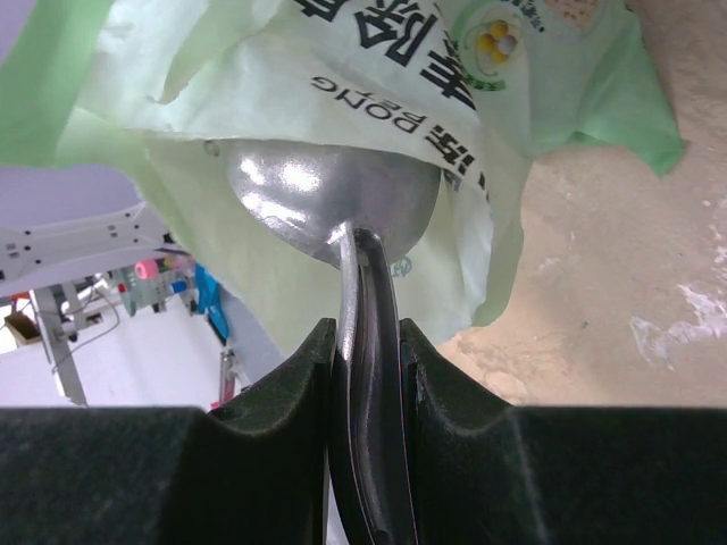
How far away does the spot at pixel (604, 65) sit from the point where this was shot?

21.9 cm

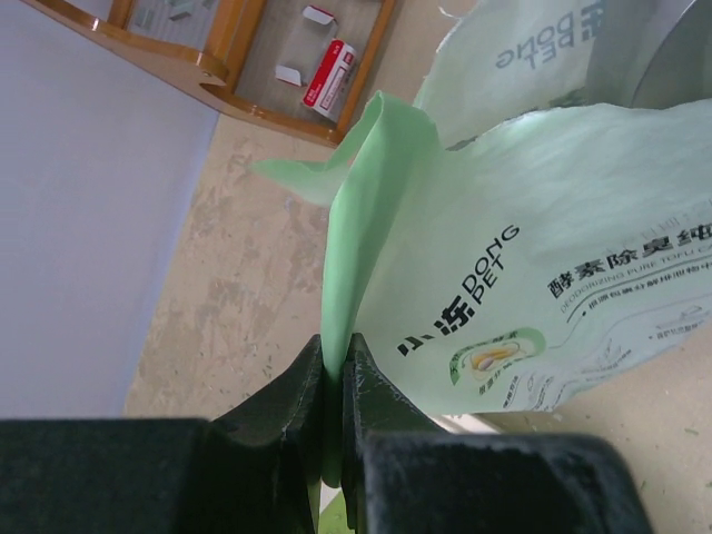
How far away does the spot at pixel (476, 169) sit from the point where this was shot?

14.5 cm

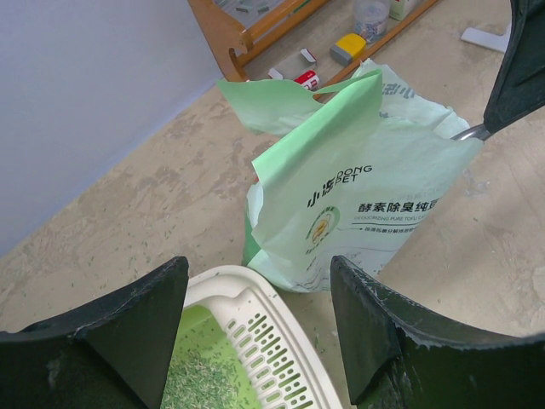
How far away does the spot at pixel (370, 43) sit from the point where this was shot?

56.7 cm

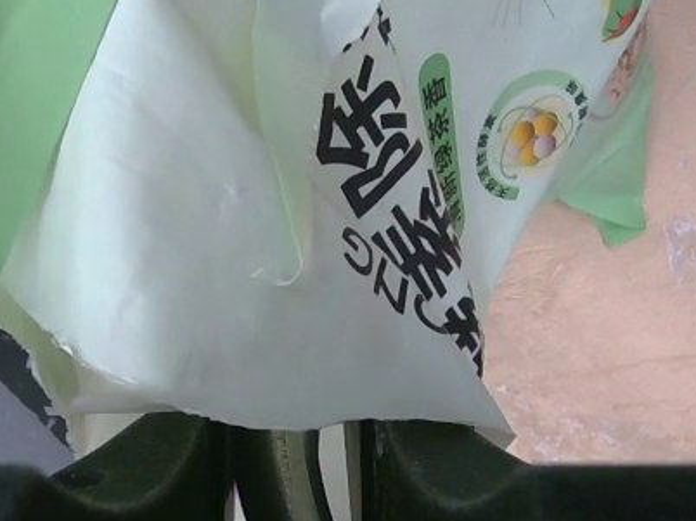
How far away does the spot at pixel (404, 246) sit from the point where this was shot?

12.4 cm

